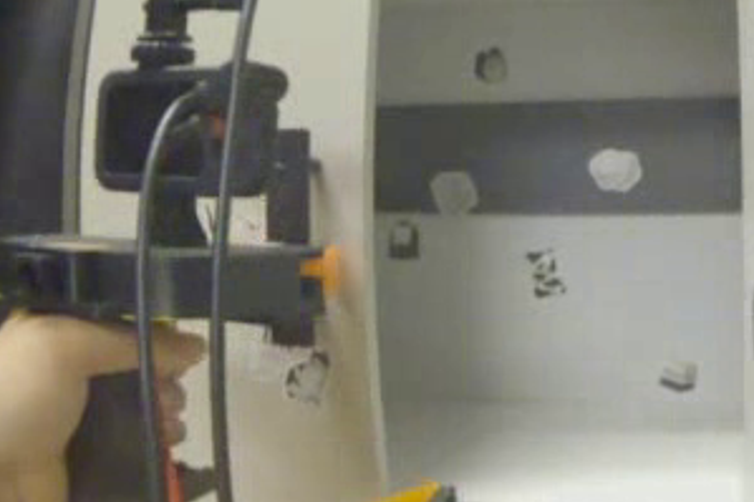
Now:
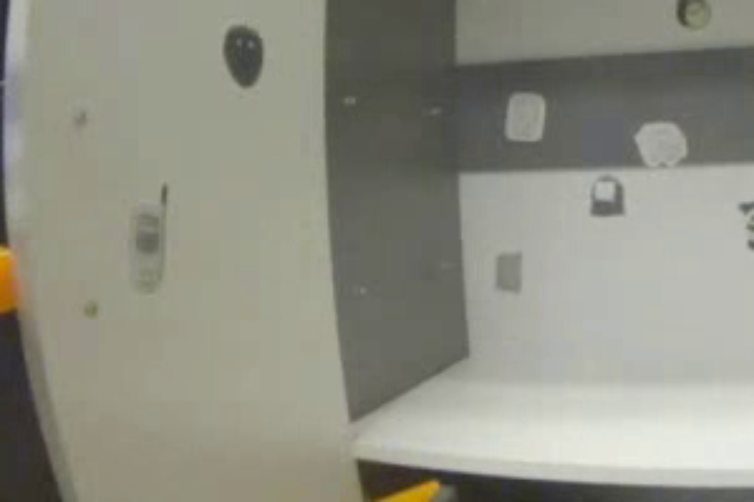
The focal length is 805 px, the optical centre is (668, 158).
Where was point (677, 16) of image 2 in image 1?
[475, 70]
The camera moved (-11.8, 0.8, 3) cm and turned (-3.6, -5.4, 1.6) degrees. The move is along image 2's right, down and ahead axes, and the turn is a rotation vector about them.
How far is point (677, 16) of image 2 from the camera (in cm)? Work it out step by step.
Same point in image 1: (475, 70)
Lens distortion: too large to triangulate
Depth by eye ≈ 66.1 cm
